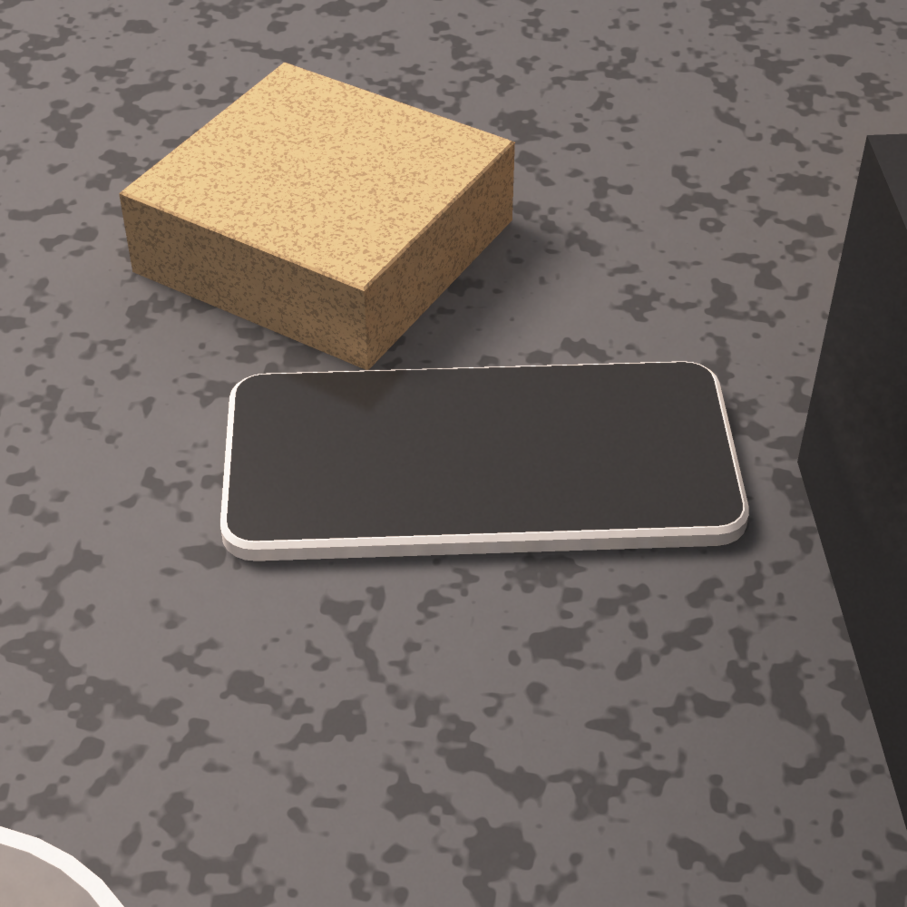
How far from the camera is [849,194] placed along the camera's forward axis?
0.608m

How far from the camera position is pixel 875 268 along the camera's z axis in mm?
423

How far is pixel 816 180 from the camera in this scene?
2.014 ft

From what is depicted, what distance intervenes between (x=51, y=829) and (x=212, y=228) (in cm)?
20.7

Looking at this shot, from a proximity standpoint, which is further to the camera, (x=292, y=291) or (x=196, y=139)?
(x=196, y=139)

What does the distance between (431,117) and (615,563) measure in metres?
0.189

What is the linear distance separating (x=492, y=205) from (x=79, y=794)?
255 mm

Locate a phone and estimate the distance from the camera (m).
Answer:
[479, 462], 0.498 m

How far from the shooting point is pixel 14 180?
0.613 m

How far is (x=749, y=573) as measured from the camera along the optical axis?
0.478m

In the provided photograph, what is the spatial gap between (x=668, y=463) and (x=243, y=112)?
0.672 ft

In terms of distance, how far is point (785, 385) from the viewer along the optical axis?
535 millimetres

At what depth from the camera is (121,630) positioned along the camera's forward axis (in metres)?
0.462

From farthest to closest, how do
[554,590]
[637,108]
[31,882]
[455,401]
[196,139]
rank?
[637,108]
[196,139]
[455,401]
[554,590]
[31,882]

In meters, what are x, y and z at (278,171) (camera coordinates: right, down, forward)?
(-0.059, -0.095, 0.558)

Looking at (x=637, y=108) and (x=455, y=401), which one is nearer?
(x=455, y=401)

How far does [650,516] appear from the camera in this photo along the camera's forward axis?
0.482 m

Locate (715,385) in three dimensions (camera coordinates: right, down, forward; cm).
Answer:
(8.3, -2.2, 52.3)
